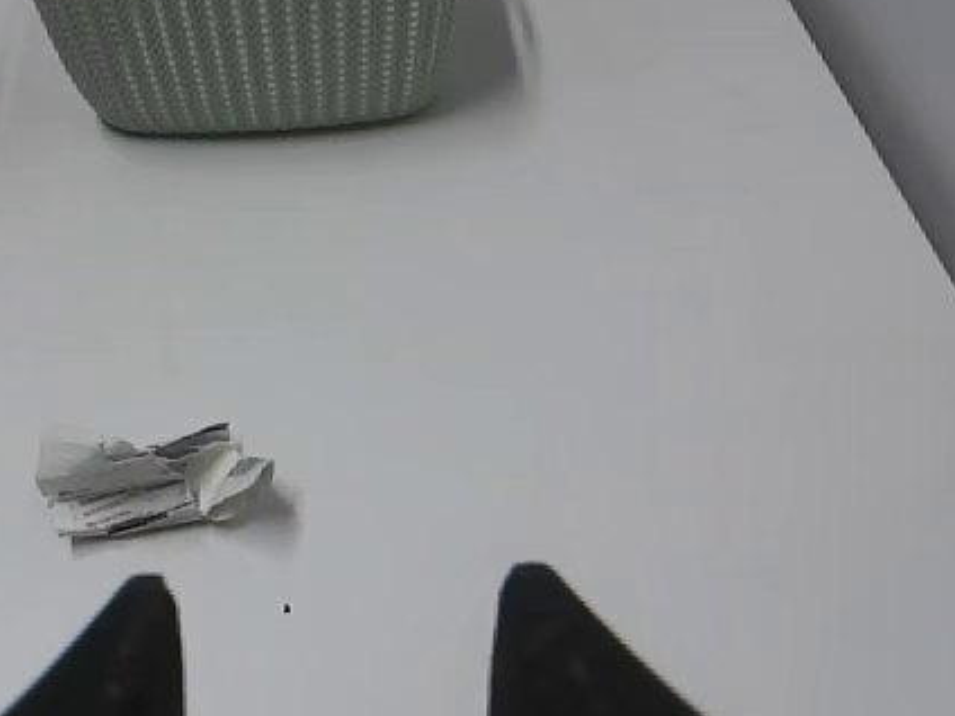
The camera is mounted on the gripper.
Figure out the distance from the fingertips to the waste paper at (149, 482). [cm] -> 27.5
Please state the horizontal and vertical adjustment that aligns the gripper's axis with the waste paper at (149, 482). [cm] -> 6.3 to the left and 10.4 down
